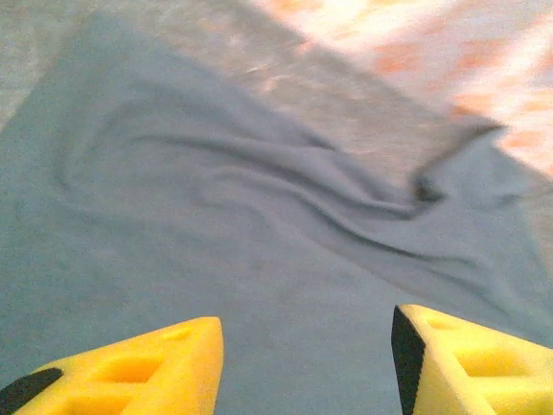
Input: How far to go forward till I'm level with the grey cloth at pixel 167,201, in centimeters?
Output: The grey cloth at pixel 167,201 is 15.5 centimeters ahead.
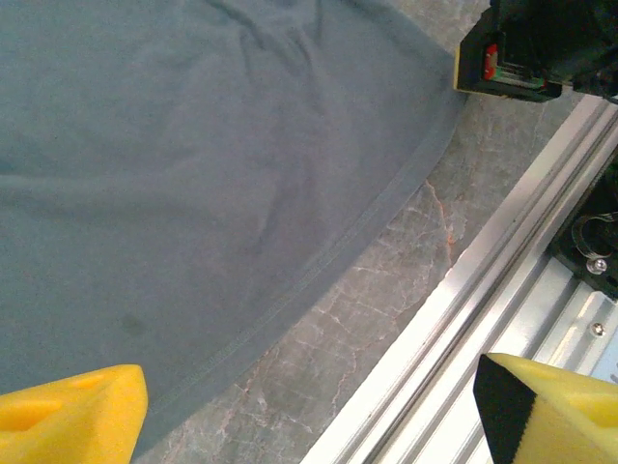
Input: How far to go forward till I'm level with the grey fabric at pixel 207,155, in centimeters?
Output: The grey fabric at pixel 207,155 is 23.4 centimeters ahead.
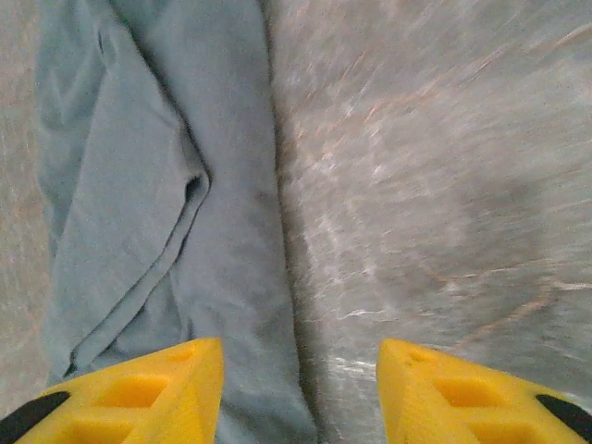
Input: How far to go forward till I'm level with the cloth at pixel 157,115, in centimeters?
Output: The cloth at pixel 157,115 is 12.4 centimeters ahead.
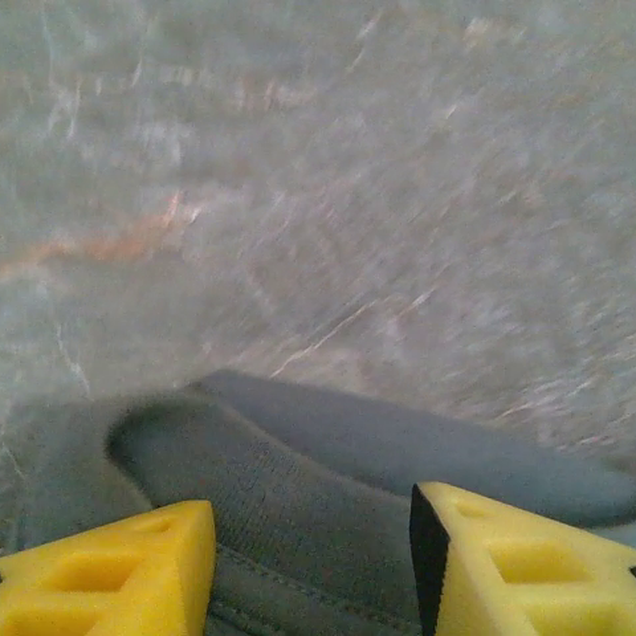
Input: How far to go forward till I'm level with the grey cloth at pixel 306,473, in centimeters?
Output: The grey cloth at pixel 306,473 is 1.9 centimeters ahead.
